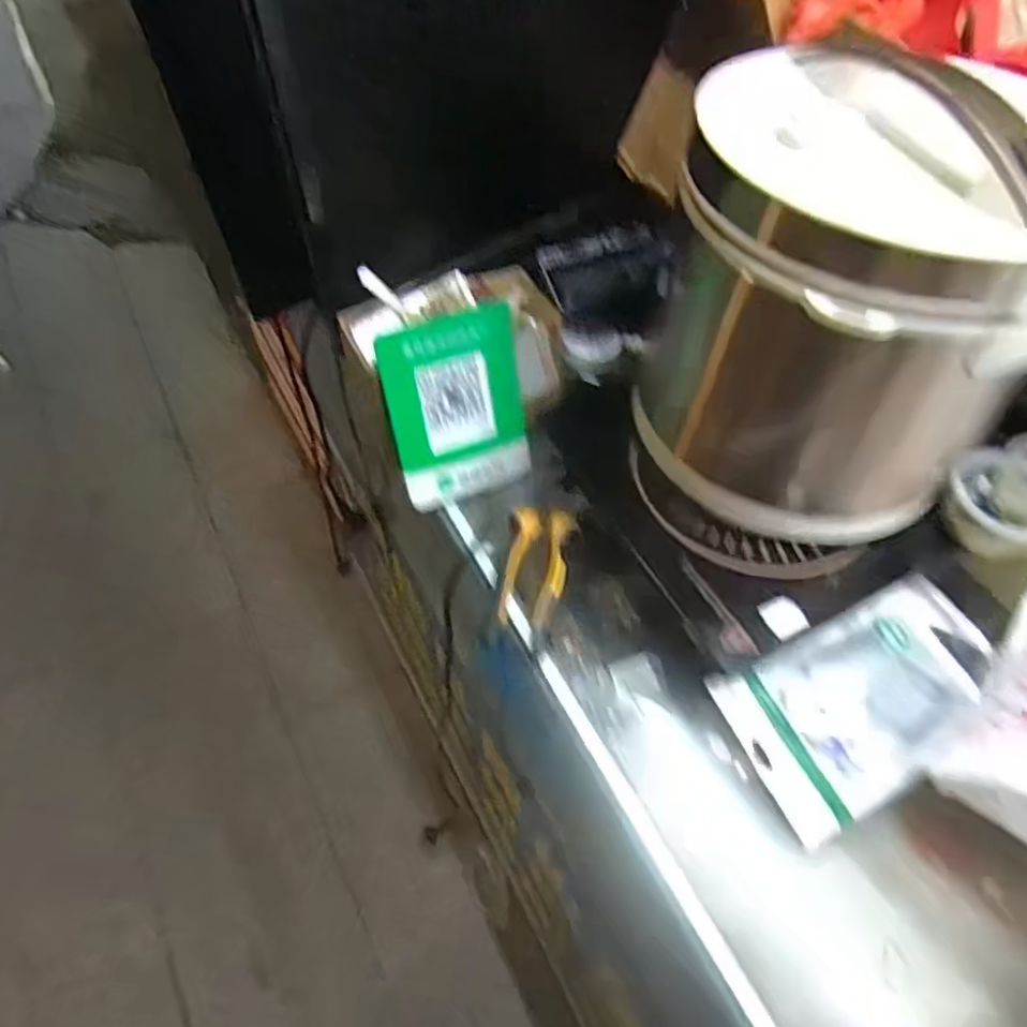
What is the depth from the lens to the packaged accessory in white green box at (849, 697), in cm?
50.9
